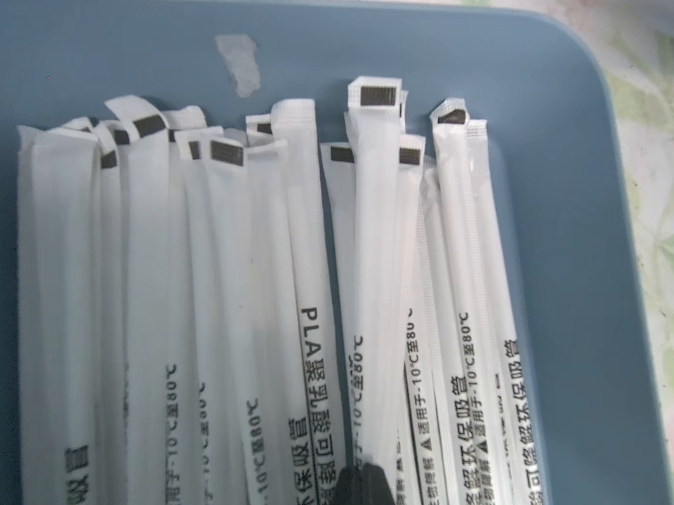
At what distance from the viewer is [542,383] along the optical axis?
115 mm

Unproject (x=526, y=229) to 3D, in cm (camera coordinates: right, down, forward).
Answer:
(7.4, -0.8, 12.4)

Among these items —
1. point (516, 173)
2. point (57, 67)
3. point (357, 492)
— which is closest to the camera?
point (357, 492)

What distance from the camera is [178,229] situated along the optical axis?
0.339ft

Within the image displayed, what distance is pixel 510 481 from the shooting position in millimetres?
106

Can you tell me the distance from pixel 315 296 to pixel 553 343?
8.8 cm

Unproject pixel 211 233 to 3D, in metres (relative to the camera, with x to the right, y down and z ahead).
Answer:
(-0.038, -0.005, 0.103)

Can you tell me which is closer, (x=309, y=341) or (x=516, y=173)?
(x=309, y=341)

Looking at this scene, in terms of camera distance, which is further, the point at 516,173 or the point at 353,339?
the point at 516,173

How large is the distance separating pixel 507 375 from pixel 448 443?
1.26 inches

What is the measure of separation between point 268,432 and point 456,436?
2.49 inches

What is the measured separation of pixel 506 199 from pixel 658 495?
0.100 metres

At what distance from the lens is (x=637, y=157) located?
5.71 inches

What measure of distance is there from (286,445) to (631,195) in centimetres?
17.5

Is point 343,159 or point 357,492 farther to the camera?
point 343,159

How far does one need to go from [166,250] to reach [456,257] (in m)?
0.094

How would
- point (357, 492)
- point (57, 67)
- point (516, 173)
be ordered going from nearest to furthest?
point (357, 492), point (57, 67), point (516, 173)

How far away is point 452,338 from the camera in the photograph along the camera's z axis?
11.1 centimetres

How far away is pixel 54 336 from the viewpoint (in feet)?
0.310

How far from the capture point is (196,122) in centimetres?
11.3

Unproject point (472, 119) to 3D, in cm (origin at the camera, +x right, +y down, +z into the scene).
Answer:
(5.3, -4.7, 12.8)

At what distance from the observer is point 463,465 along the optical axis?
10.4cm

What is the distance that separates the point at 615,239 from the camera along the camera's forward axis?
0.095m
